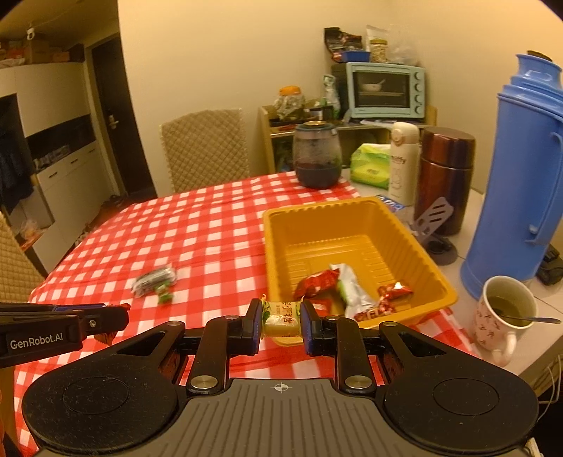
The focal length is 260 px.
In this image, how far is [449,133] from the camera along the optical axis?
1.247ft

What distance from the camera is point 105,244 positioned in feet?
1.887

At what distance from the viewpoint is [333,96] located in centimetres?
120.8

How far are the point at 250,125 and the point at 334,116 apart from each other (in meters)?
0.480

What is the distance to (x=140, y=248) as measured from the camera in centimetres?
53.5

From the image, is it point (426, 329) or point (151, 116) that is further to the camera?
point (151, 116)

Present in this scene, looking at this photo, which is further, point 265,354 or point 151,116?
point 151,116

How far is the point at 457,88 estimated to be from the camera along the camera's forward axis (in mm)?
858

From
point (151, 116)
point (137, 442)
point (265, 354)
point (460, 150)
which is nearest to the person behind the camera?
point (137, 442)

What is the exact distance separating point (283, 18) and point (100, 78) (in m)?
2.603

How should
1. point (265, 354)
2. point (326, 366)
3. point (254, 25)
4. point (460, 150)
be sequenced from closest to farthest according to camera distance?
point (326, 366), point (265, 354), point (460, 150), point (254, 25)

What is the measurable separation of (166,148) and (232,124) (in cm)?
35.7

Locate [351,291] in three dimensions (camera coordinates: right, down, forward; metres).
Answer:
(0.093, 0.064, 0.333)

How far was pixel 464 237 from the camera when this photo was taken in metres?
0.434

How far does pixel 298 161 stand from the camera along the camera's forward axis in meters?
0.641

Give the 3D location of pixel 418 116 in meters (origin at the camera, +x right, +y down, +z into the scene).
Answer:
(0.740, -0.681, 1.159)

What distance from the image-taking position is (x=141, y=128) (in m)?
1.308

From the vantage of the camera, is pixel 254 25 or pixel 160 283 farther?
pixel 254 25

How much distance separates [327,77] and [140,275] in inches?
51.45

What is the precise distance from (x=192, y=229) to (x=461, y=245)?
566 millimetres

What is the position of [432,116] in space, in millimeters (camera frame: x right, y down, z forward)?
(807, -674, 1115)

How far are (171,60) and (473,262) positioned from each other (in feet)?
5.289

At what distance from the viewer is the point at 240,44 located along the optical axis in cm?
114.3
